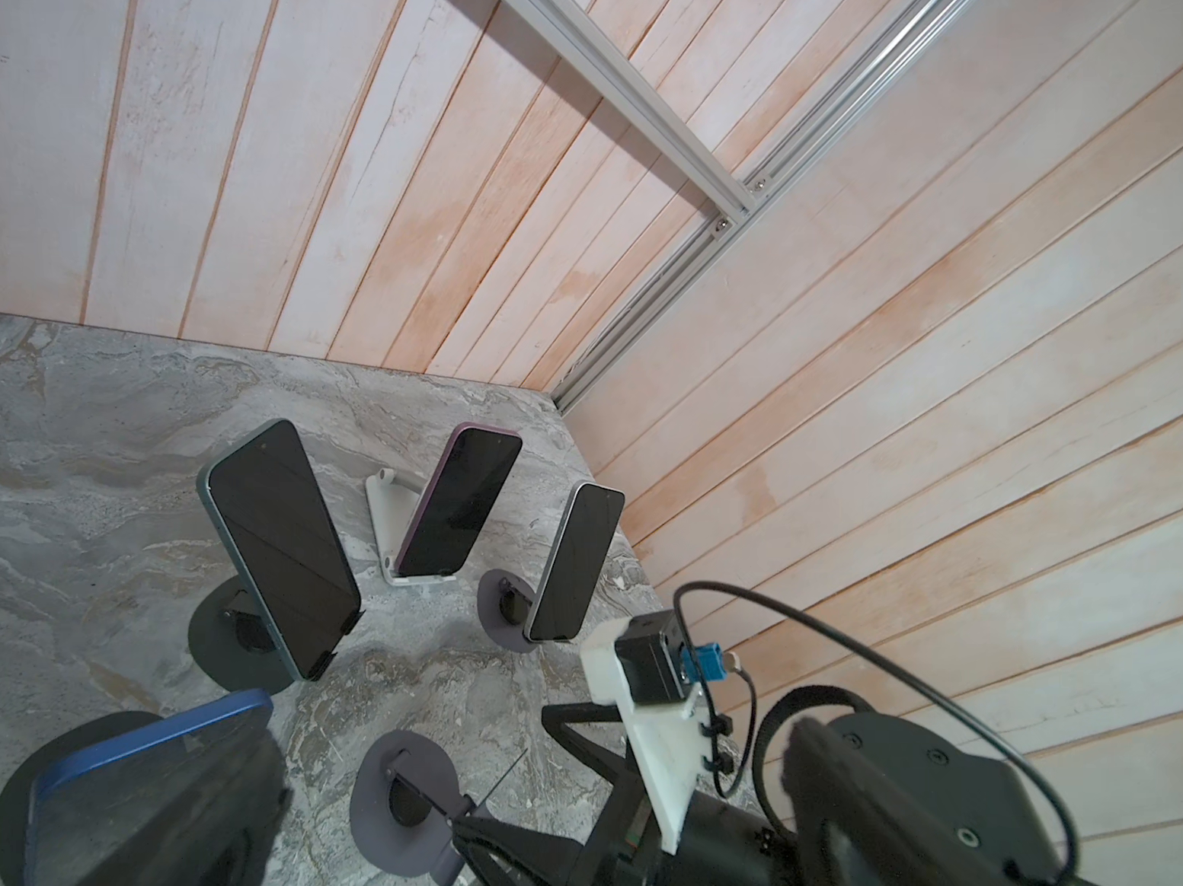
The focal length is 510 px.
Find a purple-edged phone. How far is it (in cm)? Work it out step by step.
Pixel: (483, 449)
Opposite edges: (419, 575), (493, 427)
Span in pixels = √((493 − 419)² + (575 − 427)²) = 165 px
True span ≈ 14.6 cm
Distance = focal length × true span / span in pixels = 510 × 14.6 / 165 = 45.1 cm
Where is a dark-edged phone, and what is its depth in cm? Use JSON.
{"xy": [260, 493], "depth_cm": 29.1}
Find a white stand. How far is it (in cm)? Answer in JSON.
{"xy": [391, 490], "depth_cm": 50.7}
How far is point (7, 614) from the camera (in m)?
0.29
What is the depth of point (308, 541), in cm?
32.6
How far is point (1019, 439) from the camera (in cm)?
53.6
